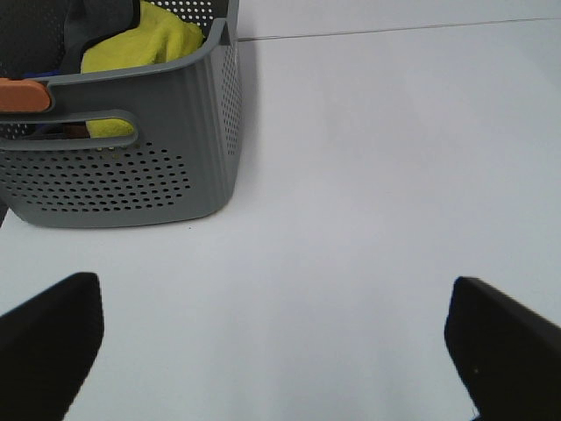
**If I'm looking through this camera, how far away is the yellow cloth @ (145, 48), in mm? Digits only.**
445

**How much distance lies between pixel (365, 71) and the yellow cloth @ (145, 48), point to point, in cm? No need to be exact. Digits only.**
30

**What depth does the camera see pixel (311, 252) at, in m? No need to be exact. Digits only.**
0.42

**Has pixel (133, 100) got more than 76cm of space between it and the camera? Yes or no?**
No

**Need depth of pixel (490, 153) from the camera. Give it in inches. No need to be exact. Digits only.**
19

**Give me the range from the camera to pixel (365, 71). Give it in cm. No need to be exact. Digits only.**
60

